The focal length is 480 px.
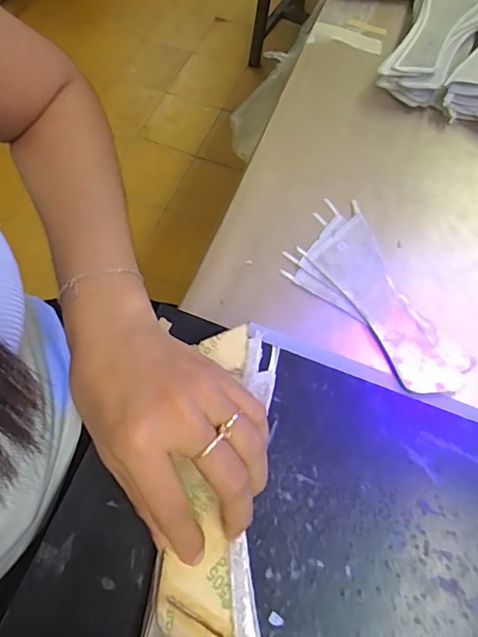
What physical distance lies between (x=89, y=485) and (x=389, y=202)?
0.34m

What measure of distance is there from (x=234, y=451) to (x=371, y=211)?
0.906 feet

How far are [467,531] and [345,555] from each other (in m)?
0.07

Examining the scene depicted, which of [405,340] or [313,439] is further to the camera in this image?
[405,340]

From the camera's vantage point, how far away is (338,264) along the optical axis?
41.3cm

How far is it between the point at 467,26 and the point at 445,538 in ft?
1.62

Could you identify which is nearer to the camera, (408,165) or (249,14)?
(408,165)

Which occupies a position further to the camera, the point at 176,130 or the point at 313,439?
the point at 176,130

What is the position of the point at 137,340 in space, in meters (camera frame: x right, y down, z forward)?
(-0.056, 0.010, 0.269)

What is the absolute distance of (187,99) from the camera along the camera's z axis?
1.41 m

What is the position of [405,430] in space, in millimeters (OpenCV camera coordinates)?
(108, 70, 326)

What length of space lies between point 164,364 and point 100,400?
36 millimetres

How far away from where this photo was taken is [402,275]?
16.10 inches

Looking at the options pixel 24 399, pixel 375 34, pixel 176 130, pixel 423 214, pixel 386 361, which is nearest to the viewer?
pixel 24 399

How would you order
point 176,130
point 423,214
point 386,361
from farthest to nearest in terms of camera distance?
point 176,130
point 423,214
point 386,361

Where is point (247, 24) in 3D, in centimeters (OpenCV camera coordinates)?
(2.9, -100.3, 149.1)

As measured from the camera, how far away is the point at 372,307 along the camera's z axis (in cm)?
39.8

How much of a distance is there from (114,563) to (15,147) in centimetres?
27.6

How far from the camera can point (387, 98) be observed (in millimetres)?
476

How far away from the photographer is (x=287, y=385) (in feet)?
1.10

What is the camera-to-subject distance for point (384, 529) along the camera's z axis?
30.8 centimetres

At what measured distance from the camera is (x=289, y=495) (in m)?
0.32

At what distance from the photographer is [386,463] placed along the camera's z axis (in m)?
0.32
